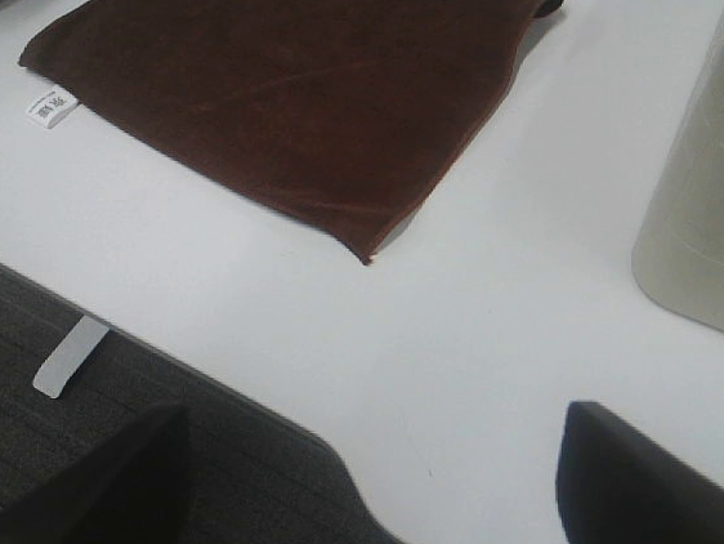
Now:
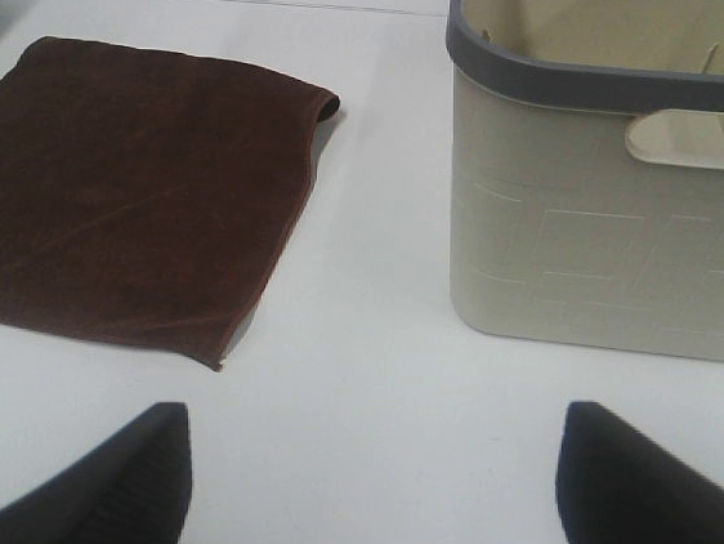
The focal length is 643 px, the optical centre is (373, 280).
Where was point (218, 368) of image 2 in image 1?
[367, 262]
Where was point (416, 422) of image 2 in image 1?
[556, 376]
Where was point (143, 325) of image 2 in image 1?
[306, 199]
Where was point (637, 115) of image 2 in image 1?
out of view
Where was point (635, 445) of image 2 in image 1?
on the gripper
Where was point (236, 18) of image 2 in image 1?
out of view
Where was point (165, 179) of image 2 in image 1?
[357, 50]
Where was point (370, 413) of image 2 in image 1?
[509, 352]
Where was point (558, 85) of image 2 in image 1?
out of view
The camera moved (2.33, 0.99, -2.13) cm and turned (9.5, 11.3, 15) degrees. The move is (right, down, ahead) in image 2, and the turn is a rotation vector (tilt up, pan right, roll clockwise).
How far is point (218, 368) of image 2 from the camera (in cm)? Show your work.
In image 1: (367, 262)
Lens distortion: small
Corrected for the turn = (367, 262) rotated by (-9.5, -11.3, -15) degrees = (248, 388)
Disparity in x = 248 - 218 = 30 px
Pixels from centre = 248 - 373 = -125 px
Depth = (focal length * move right - pixels from centre * move ahead) / disparity = (643 * 2.33 - (-125) * (-2.13)) / 30 = (1498.19 - 266.25) / 30 = 1231.94 / 30 = 41.1 cm
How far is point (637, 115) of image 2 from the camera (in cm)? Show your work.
In image 1: out of view, so can't triangulate
Estimated depth ~ 25.9 cm
